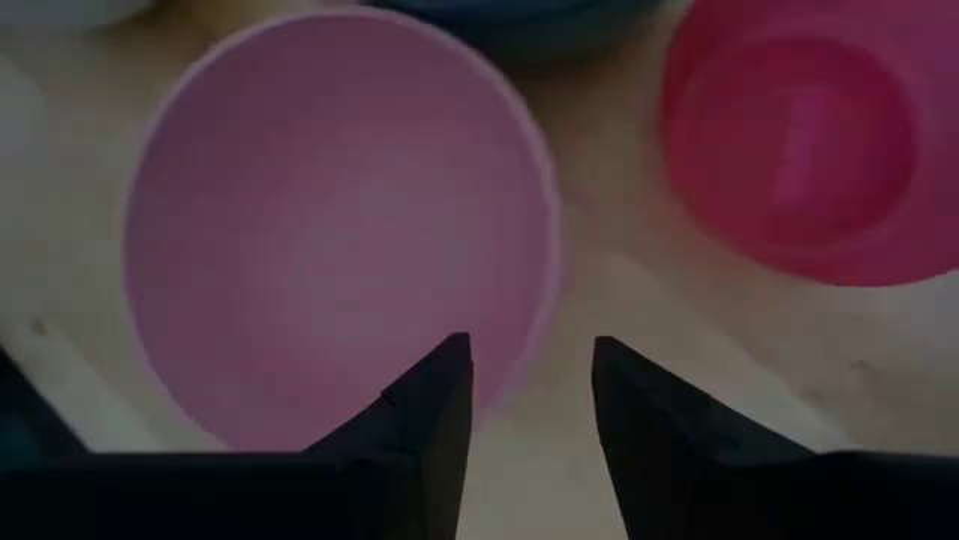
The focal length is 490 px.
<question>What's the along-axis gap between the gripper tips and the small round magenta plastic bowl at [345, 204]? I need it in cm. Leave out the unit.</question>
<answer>11.4</answer>
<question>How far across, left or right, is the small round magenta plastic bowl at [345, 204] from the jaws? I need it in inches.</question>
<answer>left by 2.8</answer>
